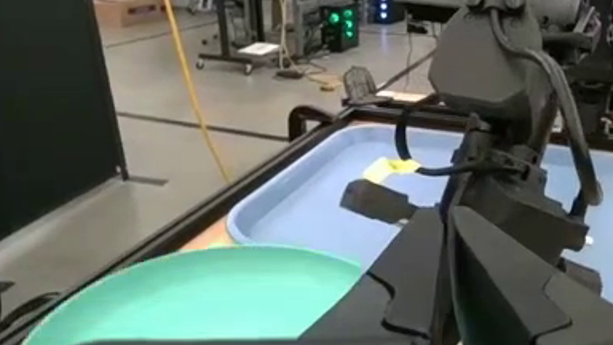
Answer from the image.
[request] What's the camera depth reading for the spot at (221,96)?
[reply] Maybe 382 centimetres.
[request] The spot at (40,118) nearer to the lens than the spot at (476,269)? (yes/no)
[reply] no
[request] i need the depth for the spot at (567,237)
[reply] Roughly 27 centimetres.
